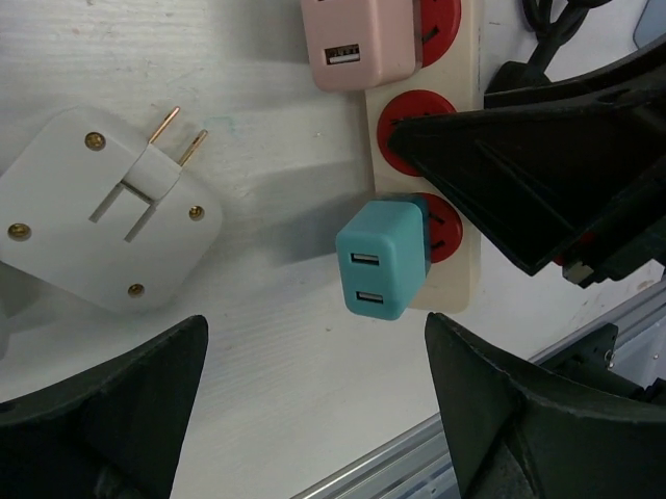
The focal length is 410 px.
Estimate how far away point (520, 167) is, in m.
0.151
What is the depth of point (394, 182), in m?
0.189
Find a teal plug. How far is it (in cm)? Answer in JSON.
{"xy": [383, 260], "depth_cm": 15.5}
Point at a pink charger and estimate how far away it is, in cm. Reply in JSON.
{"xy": [354, 42], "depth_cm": 13.1}
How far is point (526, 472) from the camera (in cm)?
7.4
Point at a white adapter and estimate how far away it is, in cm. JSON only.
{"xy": [94, 208], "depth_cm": 13.2}
